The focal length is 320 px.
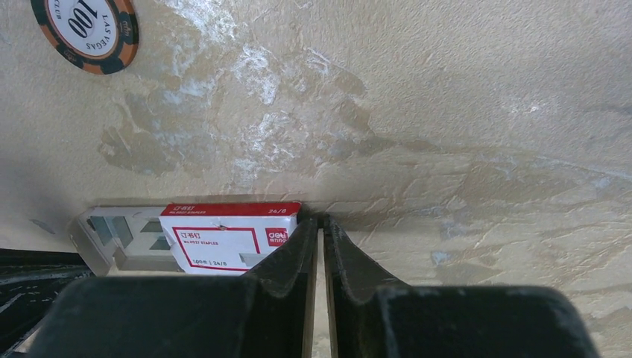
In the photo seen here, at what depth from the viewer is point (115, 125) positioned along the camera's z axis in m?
0.144

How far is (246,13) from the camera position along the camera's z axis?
0.364 feet

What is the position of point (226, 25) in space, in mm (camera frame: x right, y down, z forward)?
(-34, -56, 114)

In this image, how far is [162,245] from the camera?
17.2cm

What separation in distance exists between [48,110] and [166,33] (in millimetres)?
75

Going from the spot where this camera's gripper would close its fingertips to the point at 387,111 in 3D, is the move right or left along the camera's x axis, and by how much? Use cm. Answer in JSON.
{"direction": "right", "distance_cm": 2.6}

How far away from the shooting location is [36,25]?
12.6 cm

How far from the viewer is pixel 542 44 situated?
0.331 feet

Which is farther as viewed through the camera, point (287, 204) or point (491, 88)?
point (287, 204)

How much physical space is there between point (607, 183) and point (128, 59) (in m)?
0.188

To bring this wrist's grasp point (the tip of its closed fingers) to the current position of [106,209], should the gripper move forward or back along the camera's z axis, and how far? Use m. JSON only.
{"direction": "forward", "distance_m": 0.021}

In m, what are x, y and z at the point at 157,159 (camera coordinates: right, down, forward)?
(-0.076, -0.011, 0.150)

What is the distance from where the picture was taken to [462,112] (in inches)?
4.55

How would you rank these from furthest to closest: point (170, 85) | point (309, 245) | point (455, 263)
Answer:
point (455, 263) → point (170, 85) → point (309, 245)

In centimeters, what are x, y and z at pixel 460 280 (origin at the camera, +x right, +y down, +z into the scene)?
(6.7, 4.7, 15.7)

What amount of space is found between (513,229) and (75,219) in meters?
0.220

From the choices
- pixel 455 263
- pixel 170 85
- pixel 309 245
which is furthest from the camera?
pixel 455 263

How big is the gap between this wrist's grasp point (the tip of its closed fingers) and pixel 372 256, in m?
0.030

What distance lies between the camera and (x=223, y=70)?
0.122 m

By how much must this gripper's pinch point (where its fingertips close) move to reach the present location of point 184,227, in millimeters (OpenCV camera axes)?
(-64, -5, 7)

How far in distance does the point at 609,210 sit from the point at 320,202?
115mm

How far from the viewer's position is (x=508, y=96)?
110mm

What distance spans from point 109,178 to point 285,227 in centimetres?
9.5

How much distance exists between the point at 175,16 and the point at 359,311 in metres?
0.120

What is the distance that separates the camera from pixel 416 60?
0.109 metres
